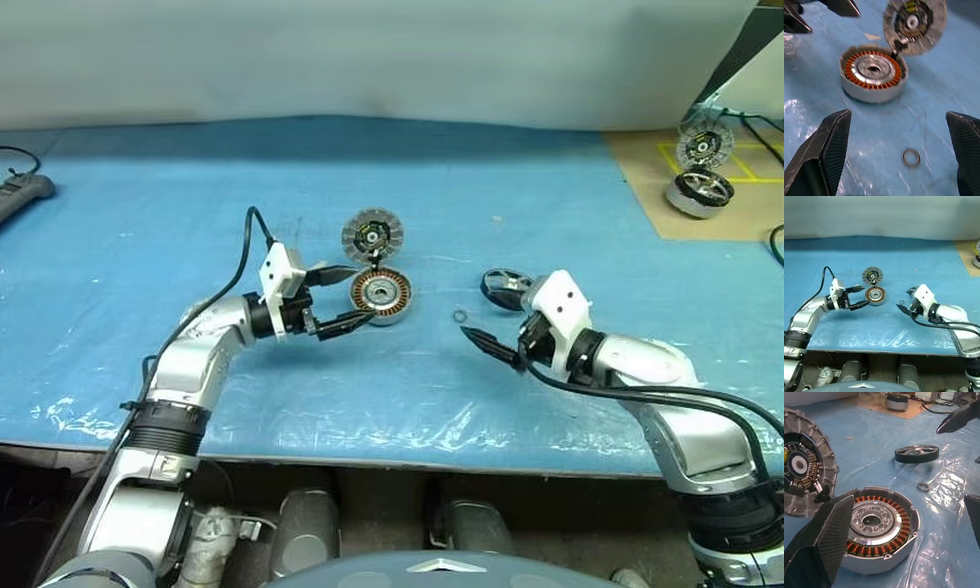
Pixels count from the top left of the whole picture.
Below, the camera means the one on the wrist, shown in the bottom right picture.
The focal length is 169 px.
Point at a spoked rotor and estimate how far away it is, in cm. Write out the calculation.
Pixel: (916, 453)
Opposite edges: (894, 454), (939, 454)
Apparent size = 939 − 894 = 45 px
Physical size ≈ 7.9 cm
Depth = focal length × physical size / apparent size = 169 × 7.9 / 45 = 29.7 cm
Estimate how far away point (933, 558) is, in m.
0.181
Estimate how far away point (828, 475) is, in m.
0.171
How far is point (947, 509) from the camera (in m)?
0.245
